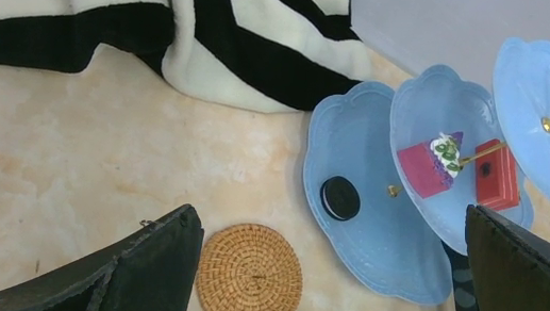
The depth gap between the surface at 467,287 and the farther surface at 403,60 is 21.8 centimeters.
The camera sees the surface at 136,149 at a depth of 40.2 centimeters.
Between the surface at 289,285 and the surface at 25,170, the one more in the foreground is the surface at 25,170.
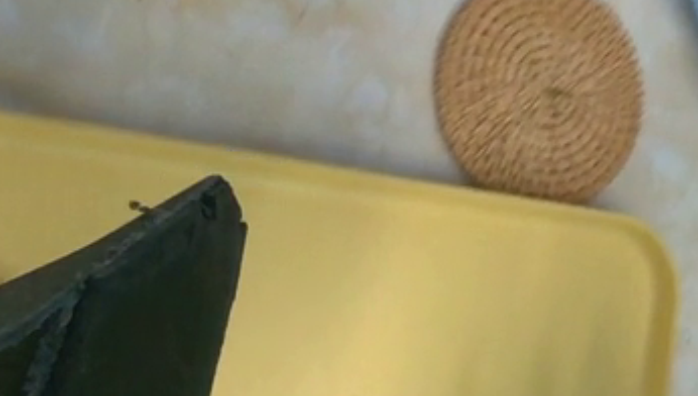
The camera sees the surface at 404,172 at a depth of 33.9 centimeters.
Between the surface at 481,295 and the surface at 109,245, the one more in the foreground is the surface at 109,245.
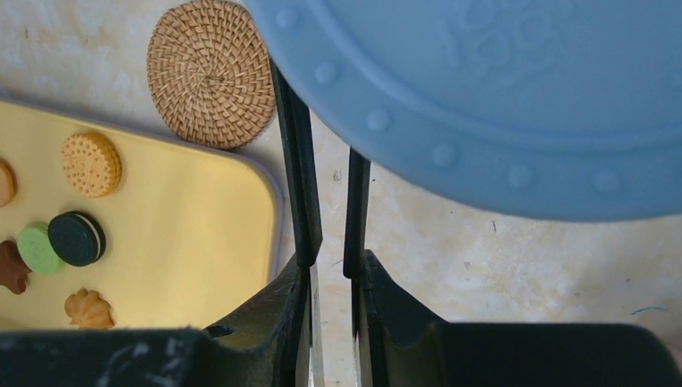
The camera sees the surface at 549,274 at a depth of 23.7 centimeters.
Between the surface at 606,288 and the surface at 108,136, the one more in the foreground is the surface at 606,288.
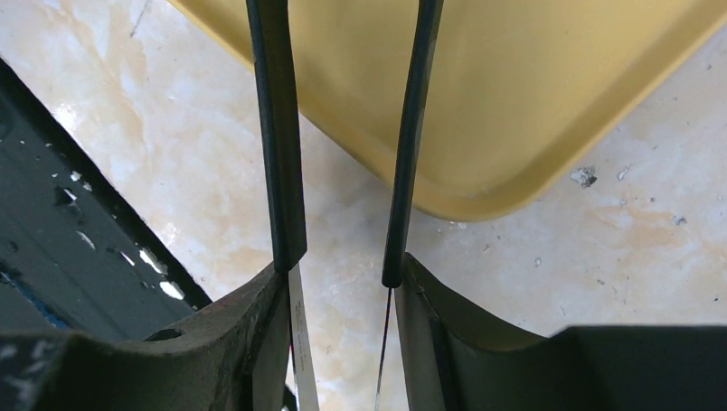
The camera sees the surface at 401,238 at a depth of 13.0 centimeters.
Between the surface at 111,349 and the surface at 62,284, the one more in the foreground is the surface at 111,349.
